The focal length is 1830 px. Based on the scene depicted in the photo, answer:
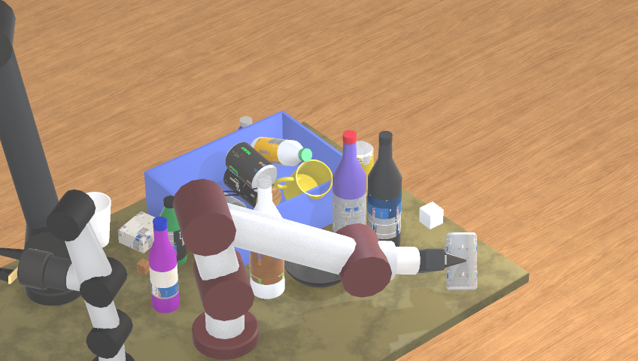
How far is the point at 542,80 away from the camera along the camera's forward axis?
6.067 m

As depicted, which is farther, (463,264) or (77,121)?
(77,121)

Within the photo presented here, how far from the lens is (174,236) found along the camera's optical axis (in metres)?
4.056

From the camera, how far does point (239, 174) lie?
13.762 feet

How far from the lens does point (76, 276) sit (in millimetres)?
3665

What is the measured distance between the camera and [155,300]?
13.011 ft

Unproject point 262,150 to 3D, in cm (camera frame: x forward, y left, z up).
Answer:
(422.6, 13.0, 7.0)

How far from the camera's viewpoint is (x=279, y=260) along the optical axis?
156.13 inches

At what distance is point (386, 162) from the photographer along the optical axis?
401.6cm

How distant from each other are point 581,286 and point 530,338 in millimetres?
279

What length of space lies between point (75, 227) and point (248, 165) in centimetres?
71.2

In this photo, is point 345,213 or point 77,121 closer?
point 345,213

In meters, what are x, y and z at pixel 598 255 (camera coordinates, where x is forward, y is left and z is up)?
(5.322, -0.814, -0.218)

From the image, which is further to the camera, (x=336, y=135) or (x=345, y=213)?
(x=336, y=135)

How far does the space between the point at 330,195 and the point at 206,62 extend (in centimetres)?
207.7

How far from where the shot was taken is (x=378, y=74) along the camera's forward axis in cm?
610.3

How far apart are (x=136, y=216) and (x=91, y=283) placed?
56.8 cm
